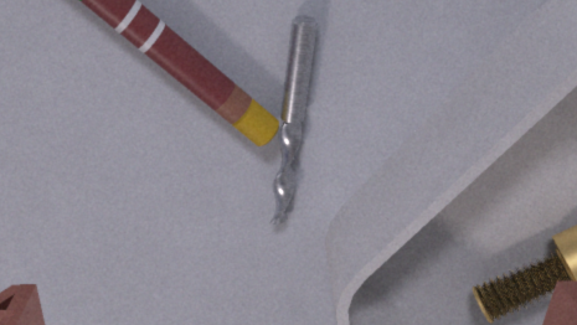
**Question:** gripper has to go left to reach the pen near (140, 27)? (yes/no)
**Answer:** yes

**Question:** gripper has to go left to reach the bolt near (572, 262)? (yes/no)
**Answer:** no

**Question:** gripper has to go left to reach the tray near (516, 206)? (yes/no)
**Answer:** no

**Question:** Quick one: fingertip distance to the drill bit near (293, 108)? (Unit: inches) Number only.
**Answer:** 3.9

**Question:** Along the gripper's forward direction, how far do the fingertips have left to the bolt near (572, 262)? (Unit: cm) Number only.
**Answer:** 8.3

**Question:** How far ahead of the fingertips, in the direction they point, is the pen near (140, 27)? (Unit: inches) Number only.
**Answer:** 3.8

